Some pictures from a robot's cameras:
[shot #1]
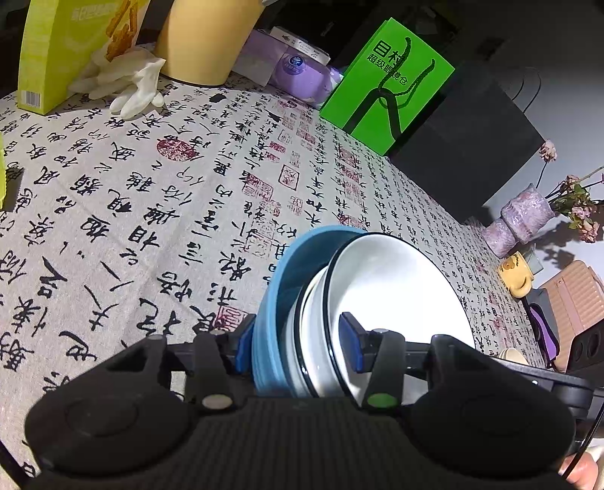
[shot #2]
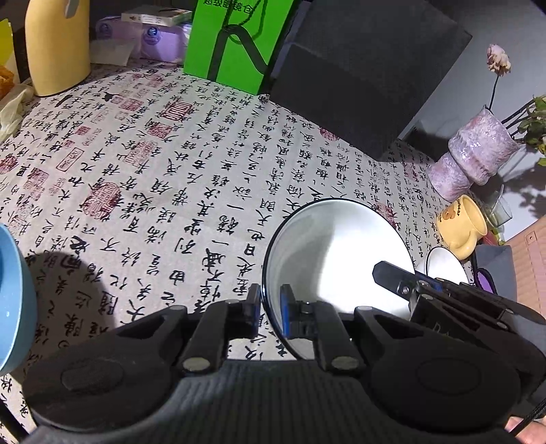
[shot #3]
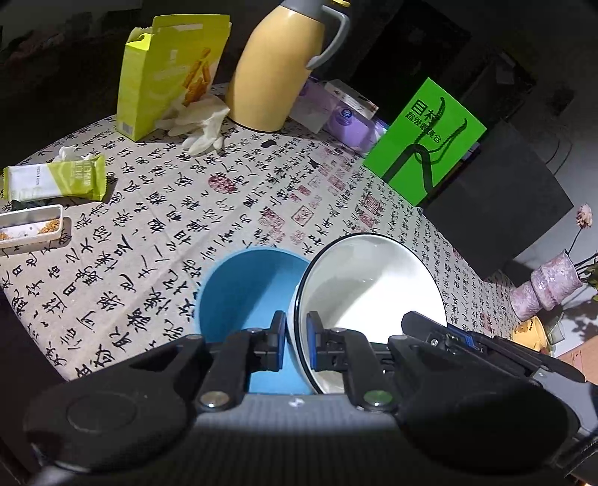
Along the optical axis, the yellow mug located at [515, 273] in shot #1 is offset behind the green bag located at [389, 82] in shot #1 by 10.8 cm.
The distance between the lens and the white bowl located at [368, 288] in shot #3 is 20.4 cm.
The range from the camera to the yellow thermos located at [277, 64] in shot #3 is 43.4 cm.
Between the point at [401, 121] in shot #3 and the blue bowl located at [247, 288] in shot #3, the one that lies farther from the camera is the point at [401, 121] in shot #3.
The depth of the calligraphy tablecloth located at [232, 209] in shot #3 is 39.1 cm.
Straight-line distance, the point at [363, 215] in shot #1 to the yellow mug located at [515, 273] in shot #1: 56.9 cm.
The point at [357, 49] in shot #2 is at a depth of 35.1 cm.
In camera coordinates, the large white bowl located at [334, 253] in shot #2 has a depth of 20.0 cm.
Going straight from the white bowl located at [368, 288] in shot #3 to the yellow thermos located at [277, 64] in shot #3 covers 44.6 cm.
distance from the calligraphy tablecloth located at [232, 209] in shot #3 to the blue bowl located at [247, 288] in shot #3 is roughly 14.1 cm
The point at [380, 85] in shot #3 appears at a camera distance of 389.5 cm.
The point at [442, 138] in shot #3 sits 55.6 cm from the camera.
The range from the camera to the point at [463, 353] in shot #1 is 8.0 cm.
